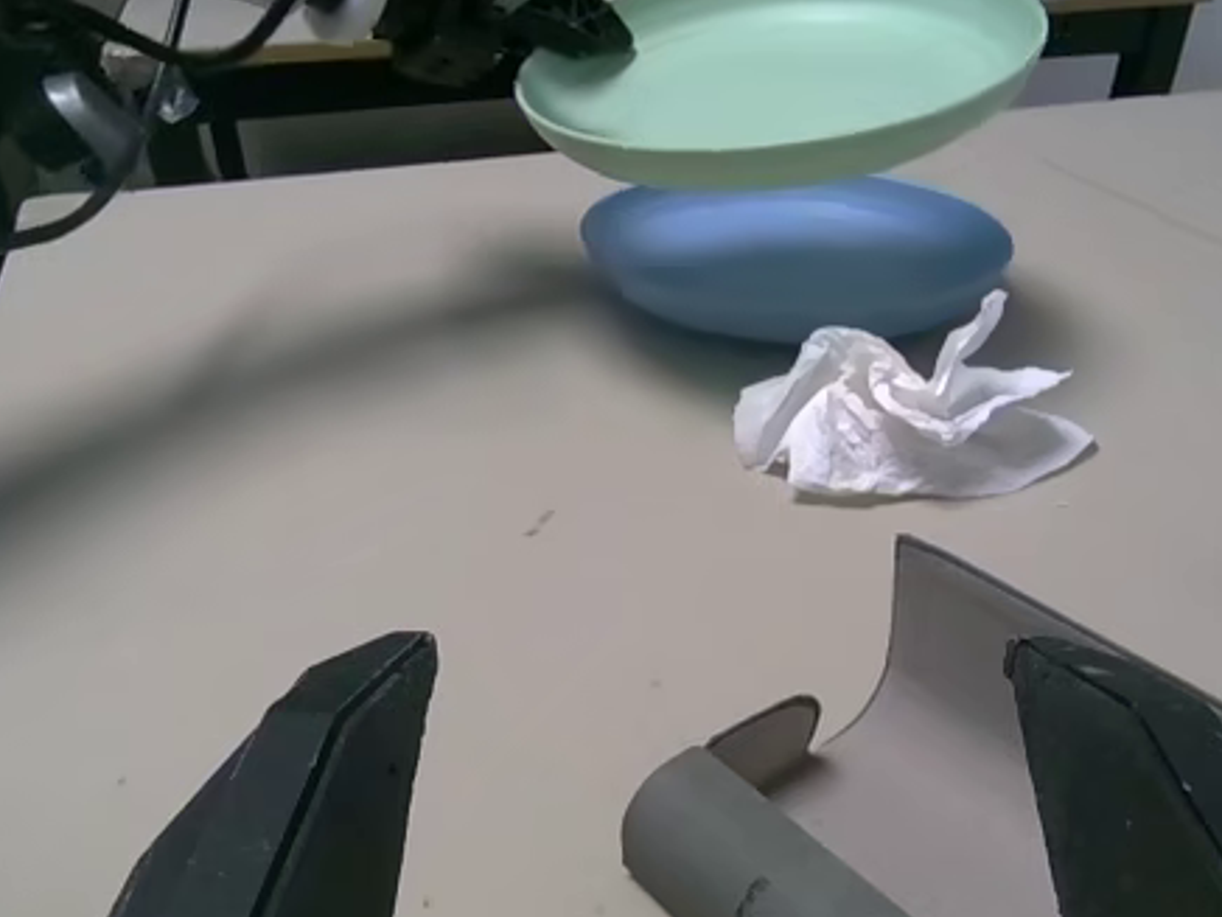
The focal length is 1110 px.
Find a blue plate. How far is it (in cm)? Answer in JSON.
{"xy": [797, 253], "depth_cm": 52.8}
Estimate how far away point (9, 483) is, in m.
0.356
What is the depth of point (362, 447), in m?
0.381
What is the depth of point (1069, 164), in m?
0.687
